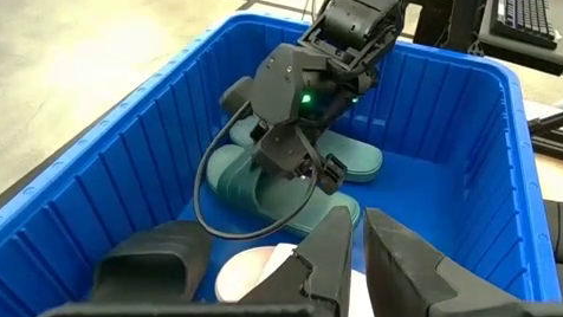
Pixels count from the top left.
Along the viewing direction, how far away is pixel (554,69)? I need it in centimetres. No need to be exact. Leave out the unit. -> 85
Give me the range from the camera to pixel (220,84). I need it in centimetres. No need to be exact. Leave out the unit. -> 58
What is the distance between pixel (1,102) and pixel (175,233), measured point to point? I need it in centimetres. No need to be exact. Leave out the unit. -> 204
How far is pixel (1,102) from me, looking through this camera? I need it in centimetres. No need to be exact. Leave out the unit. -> 203
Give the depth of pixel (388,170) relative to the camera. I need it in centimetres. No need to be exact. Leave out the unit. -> 63
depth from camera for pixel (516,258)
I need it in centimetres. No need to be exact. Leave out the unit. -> 32
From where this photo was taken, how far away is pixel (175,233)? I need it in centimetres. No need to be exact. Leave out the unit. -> 45
